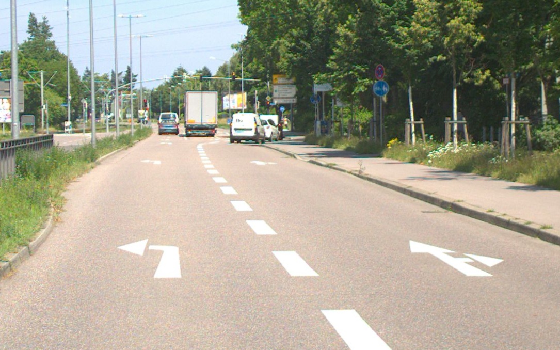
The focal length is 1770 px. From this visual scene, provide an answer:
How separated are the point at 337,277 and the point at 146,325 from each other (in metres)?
4.09

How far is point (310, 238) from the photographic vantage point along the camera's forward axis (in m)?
21.4

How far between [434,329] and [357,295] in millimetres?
2349

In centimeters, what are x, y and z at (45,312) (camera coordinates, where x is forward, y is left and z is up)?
(1343, 179, -104)

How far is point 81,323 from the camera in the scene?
41.5 feet

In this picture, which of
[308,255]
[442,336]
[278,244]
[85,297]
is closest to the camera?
[442,336]

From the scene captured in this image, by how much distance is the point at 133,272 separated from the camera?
1686cm

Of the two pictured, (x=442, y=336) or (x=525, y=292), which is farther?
(x=525, y=292)

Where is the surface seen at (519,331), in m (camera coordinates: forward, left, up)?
(12.44, -1.66, -1.08)

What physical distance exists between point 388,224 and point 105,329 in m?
12.9

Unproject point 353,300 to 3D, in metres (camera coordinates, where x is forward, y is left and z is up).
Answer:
(14.45, -0.60, -1.01)

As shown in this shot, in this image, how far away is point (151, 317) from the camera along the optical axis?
13139 mm

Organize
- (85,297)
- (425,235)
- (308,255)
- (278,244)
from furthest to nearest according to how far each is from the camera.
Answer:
(425,235) → (278,244) → (308,255) → (85,297)

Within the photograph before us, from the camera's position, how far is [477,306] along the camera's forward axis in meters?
14.0

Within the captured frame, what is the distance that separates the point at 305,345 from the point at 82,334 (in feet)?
5.18

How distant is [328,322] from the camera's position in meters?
12.9

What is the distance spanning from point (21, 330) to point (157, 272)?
14.9 feet

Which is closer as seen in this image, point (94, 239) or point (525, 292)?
point (525, 292)

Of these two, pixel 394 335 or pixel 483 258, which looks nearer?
pixel 394 335

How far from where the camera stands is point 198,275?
54.4 ft

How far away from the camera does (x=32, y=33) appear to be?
4152 cm

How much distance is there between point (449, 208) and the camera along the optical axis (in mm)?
29477

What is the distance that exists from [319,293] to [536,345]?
3.50 m
